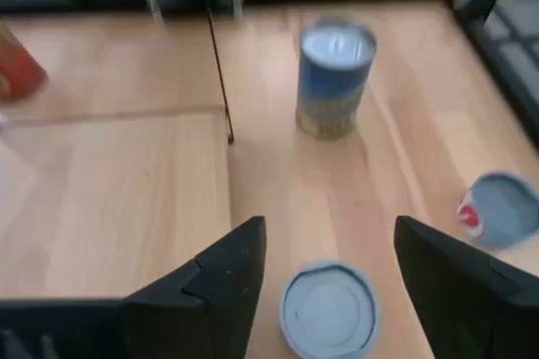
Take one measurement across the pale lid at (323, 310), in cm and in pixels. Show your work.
Real size ≈ 6.2 cm
Edges: (280, 310), (377, 310)
Size in pixels = 377 - 280 = 97 px
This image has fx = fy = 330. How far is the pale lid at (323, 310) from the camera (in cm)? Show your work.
Depth = focal length * real size / size in pixels = 330 * 6.2 / 97 = 21.1 cm
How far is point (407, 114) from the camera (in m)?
0.374
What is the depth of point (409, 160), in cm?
34.1
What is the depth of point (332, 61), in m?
0.272
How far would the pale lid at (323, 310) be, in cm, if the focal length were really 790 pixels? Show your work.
Depth = focal length * real size / size in pixels = 790 * 6.2 / 97 = 50.5 cm
